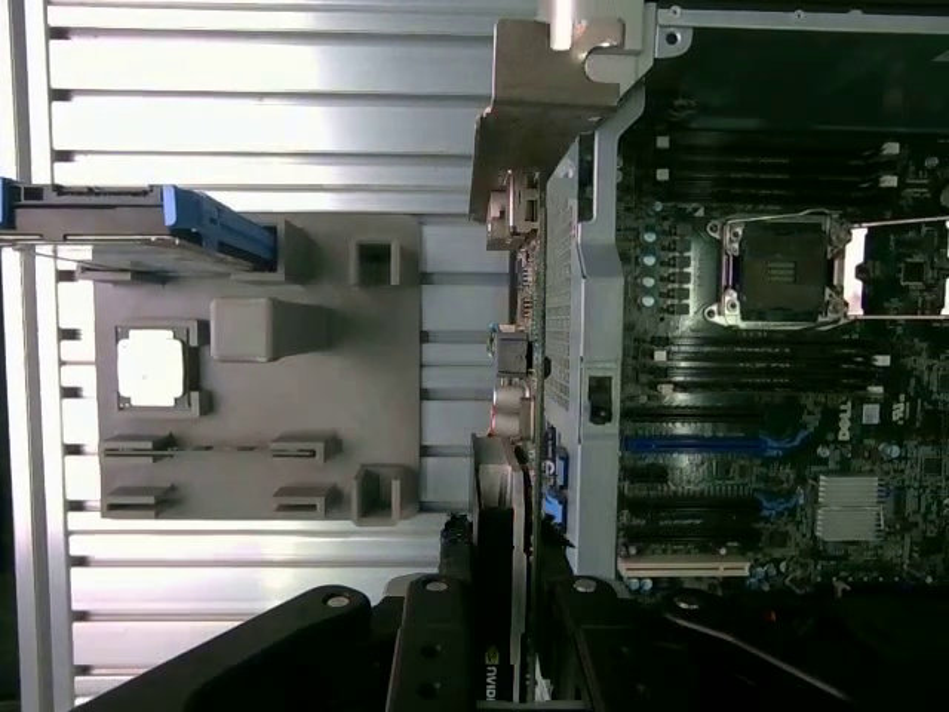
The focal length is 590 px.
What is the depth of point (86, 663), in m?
0.412
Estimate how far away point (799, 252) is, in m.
0.382
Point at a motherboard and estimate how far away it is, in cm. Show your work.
Location: (786, 260)
Endpoints: (782, 134), (782, 589)
Span in the image = 589 − 134 = 455 px
Actual span ≈ 30.6 cm
Depth = focal length × actual span / span in the image = 590 × 30.6 / 455 = 39.7 cm
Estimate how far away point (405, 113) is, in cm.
39.2
